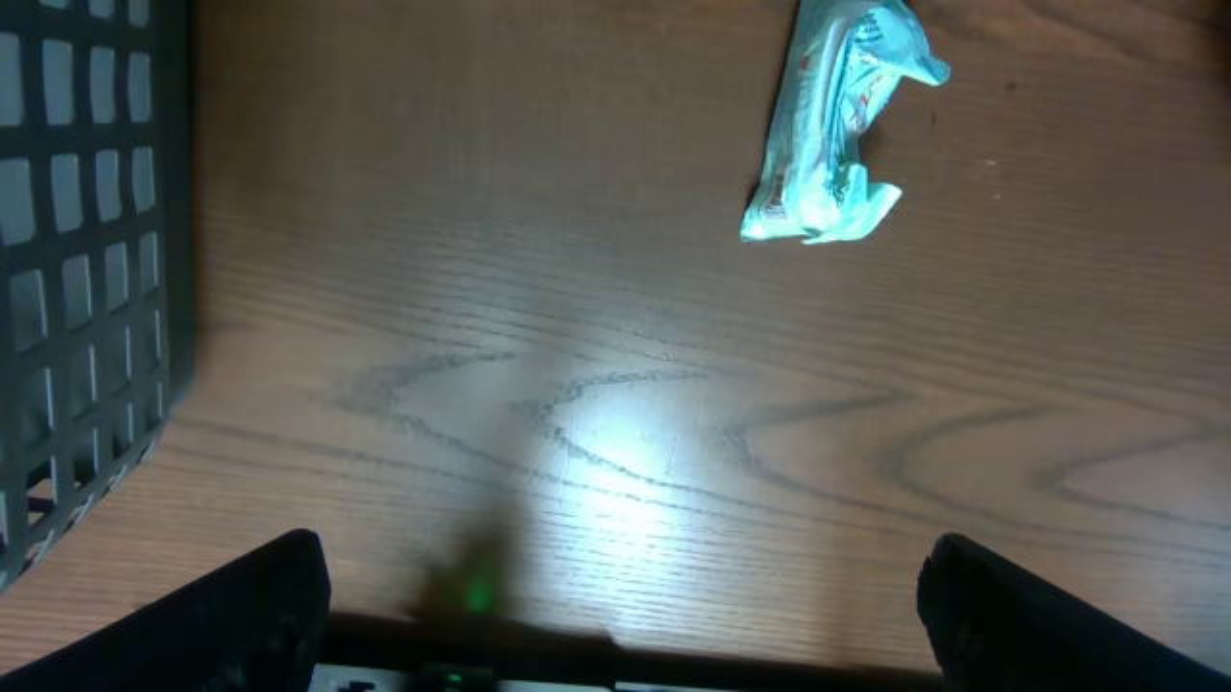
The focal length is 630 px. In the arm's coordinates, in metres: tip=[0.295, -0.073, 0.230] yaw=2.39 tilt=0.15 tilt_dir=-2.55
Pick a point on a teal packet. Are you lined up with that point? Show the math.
Teal packet: pixel (860, 49)
Going straight down, the gripper lands at: (603, 270)
Error right in the image: about 0.100 m
Error up in the image: about 0.101 m
Image right, in the arm's axes = (cos(yaw), sin(yaw)) = (cos(2.39), sin(2.39)) = (-0.731, 0.683)
Image up, in the arm's axes = (-sin(yaw), cos(yaw)) = (-0.683, -0.731)
Move = error right * image right + error up * image up = 0.100 * (-0.731, 0.683) + 0.101 * (-0.683, -0.731) = (-0.142, -0.006) m
Goal = tip + move = (0.295, -0.073) + (-0.142, -0.006) = (0.153, -0.079) m
Distance to move = sqrt((-0.142)^2 + (-0.006)^2) = 0.142 m
Lined up (within 0.02 m)? 0.142 >= 0.02, so no
